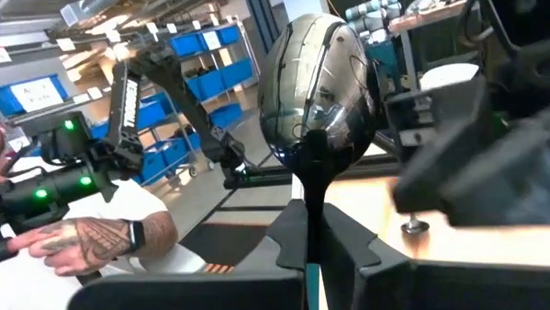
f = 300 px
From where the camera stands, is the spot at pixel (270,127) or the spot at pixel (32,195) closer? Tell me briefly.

The nearer one is the spot at pixel (270,127).

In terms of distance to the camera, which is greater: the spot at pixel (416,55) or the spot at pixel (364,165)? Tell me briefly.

My answer is the spot at pixel (416,55).

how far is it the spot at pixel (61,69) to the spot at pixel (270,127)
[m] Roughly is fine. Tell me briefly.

roughly 4.2 meters

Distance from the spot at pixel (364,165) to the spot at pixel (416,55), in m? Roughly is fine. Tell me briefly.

I get 2.1 meters.

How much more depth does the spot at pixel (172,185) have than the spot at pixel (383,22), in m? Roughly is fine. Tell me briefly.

The gap is 1.1 meters.

